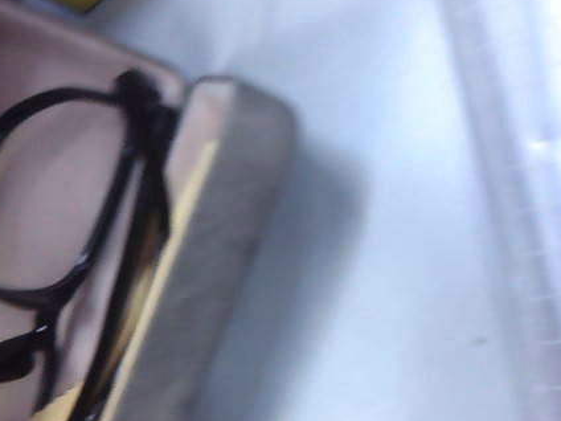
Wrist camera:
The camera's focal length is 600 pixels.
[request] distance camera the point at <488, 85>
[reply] Roughly 0.147m.
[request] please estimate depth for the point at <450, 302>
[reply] Roughly 0.151m.
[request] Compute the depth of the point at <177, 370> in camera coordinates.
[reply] Roughly 0.149m.
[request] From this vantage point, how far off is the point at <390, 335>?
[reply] Roughly 0.157m.
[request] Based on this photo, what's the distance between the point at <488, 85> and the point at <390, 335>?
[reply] Roughly 0.067m.
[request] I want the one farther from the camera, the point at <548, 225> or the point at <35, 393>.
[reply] The point at <35, 393>.
